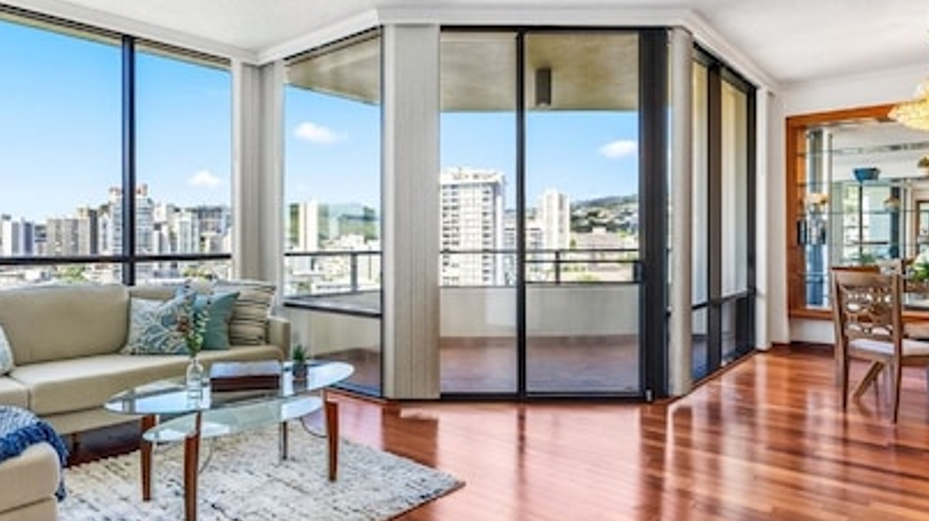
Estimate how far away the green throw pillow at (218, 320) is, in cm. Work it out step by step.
Edges: (223, 291), (216, 350)
Physical span ≈ 39.3 cm
Span in pixels = √((223 − 216)² + (350 − 291)²) = 59 px
Focal length ≈ 630 px
Depth = focal length × physical span / span in pixels = 630 × 39.3 / 59 = 419.6 cm
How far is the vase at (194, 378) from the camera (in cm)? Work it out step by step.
Edges: (195, 355), (195, 401)
Physical span ≈ 22.8 cm
Span in pixels = 401 − 355 = 46 px
Depth = focal length × physical span / span in pixels = 630 × 22.8 / 46 = 312.3 cm
